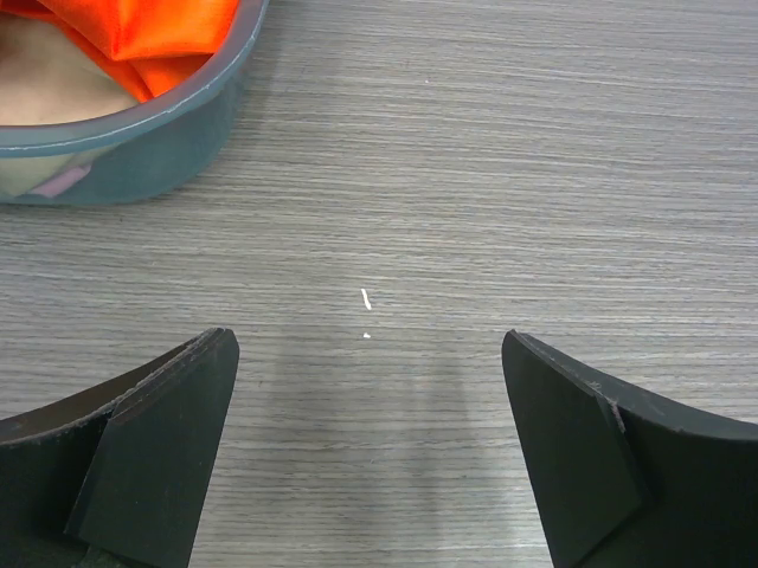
For the fingers to line up with the beige cloth near (49, 78), the hand should shift 14.2 cm to the left.
Looking down the gripper's axis, the fingertips are behind the beige cloth near (49, 78) by 12.0 cm.
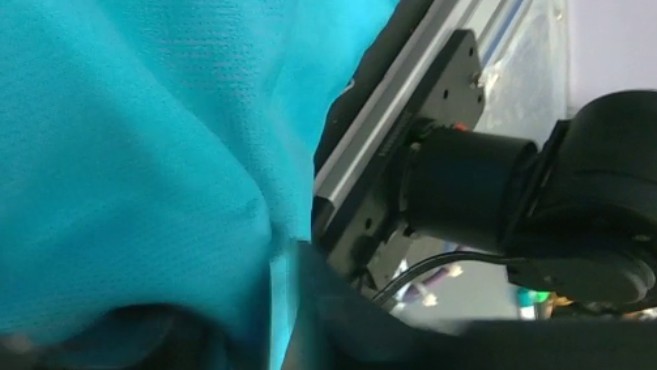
For the fingers to line up with the teal t-shirt near (81, 77), the hand should shift 2.9 cm to the left.
